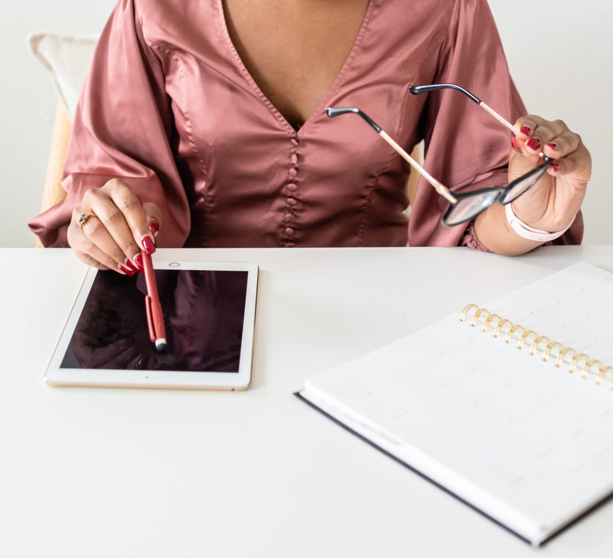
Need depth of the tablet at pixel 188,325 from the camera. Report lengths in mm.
1002 mm
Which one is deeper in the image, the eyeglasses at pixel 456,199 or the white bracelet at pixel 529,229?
the white bracelet
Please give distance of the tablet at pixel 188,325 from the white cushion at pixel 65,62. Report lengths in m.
0.693 m
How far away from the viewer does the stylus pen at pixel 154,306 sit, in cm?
98.3 cm
